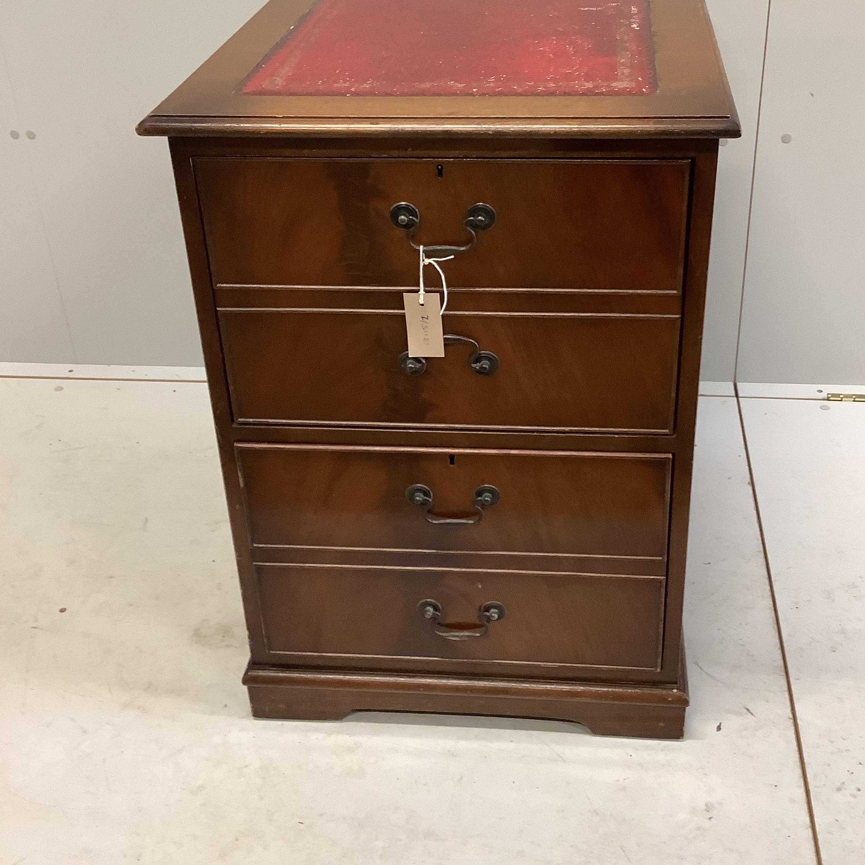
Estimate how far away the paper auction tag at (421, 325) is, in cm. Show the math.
Opposite edges: (417, 292), (423, 357)
Actual size ~ 7.0 cm
Apparent size = sqrt((423 - 417)**2 + (357 - 292)**2) = 65 px
Focal length ~ 1110 px
Depth = focal length * actual size / apparent size = 1110 * 7.0 / 65 = 119.5 cm
